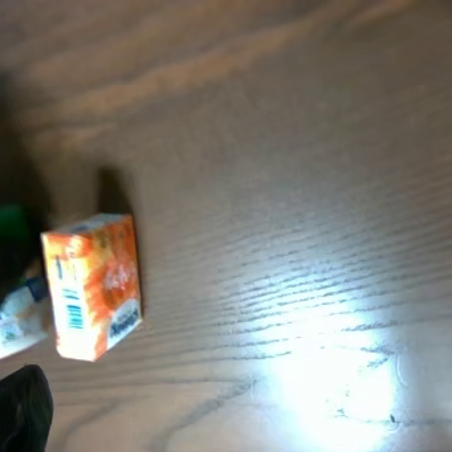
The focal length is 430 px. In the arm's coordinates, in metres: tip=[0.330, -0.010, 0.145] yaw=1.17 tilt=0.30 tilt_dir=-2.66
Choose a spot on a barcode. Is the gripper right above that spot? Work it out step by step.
Barcode: at (69, 293)
Where the gripper would land: (322, 234)
Error right in the image ≈ -0.129 m
Error up in the image ≈ -0.029 m
Image right, in the arm's axes = (cos(yaw), sin(yaw)) = (cos(1.17), sin(1.17)) = (0.390, 0.921)
Image up, in the arm's axes = (-sin(yaw), cos(yaw)) = (-0.921, 0.390)
Move = error right * image right + error up * image up = -0.129 * (0.390, 0.921) + (-0.029) * (-0.921, 0.390) = (-0.024, -0.130) m
New position = tip + move = (0.330, -0.010) + (-0.024, -0.130) = (0.306, -0.140) m
Distance to move = sqrt((-0.024)^2 + (-0.130)^2) = 0.132 m
Lined up (within 0.02 m)? 0.132 >= 0.02, so no
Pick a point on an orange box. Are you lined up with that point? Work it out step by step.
Orange box: at (90, 247)
Where the gripper would land: (322, 234)
Error right in the image ≈ -0.118 m
Error up in the image ≈ -0.004 m
Image right, in the arm's axes = (cos(yaw), sin(yaw)) = (cos(1.17), sin(1.17)) = (0.390, 0.921)
Image up, in the arm's axes = (-sin(yaw), cos(yaw)) = (-0.921, 0.390)
Move = error right * image right + error up * image up = -0.118 * (0.390, 0.921) + (-0.004) * (-0.921, 0.390) = (-0.042, -0.110) m
New position = tip + move = (0.330, -0.010) + (-0.042, -0.110) = (0.288, -0.120) m
Distance to move = sqrt((-0.042)^2 + (-0.110)^2) = 0.118 m
Lined up (within 0.02 m)? 0.118 >= 0.02, so no
